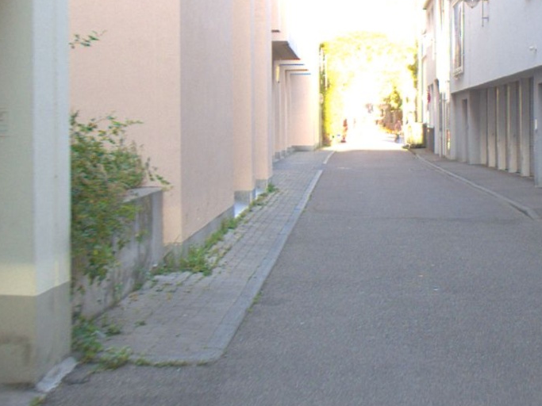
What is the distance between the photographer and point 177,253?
43.3 ft

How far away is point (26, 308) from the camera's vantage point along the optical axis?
24.3 ft

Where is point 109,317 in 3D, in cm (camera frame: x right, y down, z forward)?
(-118, 79, 953)

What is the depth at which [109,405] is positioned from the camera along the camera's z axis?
7.04 metres

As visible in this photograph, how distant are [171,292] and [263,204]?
11.3m

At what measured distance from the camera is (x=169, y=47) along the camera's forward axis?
1314 cm

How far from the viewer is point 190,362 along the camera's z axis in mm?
8272

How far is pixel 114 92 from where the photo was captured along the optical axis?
13.2 meters

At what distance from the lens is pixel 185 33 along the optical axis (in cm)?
1339

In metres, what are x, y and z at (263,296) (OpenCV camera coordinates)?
(-0.07, 0.81, 11.71)

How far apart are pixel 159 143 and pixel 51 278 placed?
221 inches

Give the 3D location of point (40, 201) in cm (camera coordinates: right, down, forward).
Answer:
(-132, -1, 750)

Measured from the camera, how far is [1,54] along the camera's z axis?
732 cm

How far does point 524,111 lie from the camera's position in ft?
116
